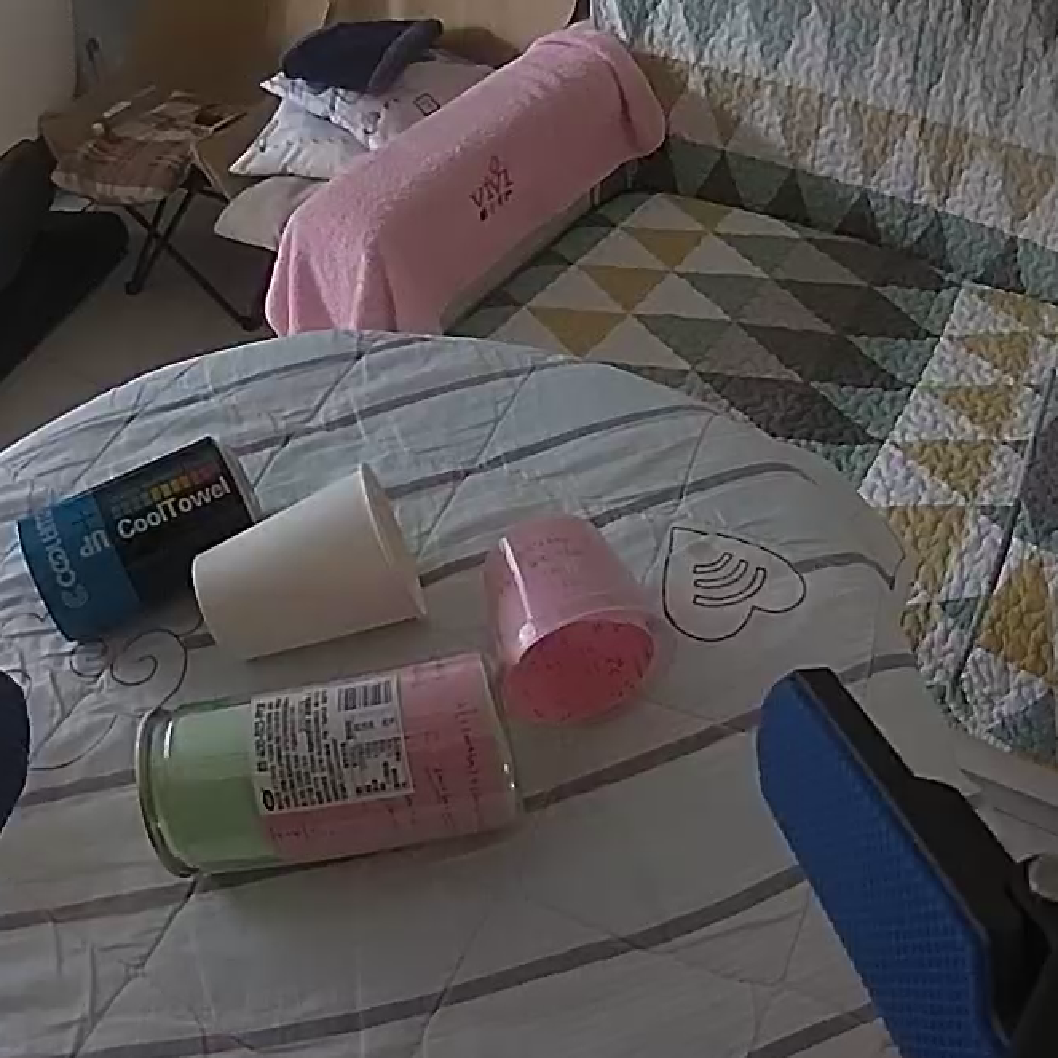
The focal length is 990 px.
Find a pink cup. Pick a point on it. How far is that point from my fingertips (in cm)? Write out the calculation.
Where the fingertips would meet: at (394, 685), depth ≈ 12.9 cm
Pink cup: at (572, 623), depth ≈ 34.7 cm
Forward = object depth - fingertip depth = 34.7 - 12.9 = 21.8 cm
Right of the fingertips ≈ 6.6 cm
Down from the fingertips ≈ 3.9 cm
Total distance = sqrt(forward^2 + right^2 + down^2) = sqrt(21.8^2 + 6.6^2 + 3.9^2) = 23.1 cm
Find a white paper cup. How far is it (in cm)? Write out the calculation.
Location: (313, 584)
Edge pixels: (202, 620), (404, 536)
Size in pixels = sqrt((404 - 202)^2 + (620 - 536)^2) = 219 px
True size ≈ 9.3 cm
Distance from the camera = focal length * true size / size in pixels = 990 * 9.3 / 219 = 42.0 cm
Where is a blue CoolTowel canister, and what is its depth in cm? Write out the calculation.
Location: (139, 536)
Edge pixels: (36, 588), (251, 498)
Size in pixels = sqrt((251 - 36)^2 + (588 - 498)^2) = 233 px
True size ≈ 10.9 cm
Distance from the camera = focal length * true size / size in pixels = 990 * 10.9 / 233 = 46.3 cm
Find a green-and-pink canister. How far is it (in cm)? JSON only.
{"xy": [334, 765], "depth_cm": 32.0}
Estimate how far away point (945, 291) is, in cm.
107.7
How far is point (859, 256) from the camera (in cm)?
116.1
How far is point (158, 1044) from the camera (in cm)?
29.9
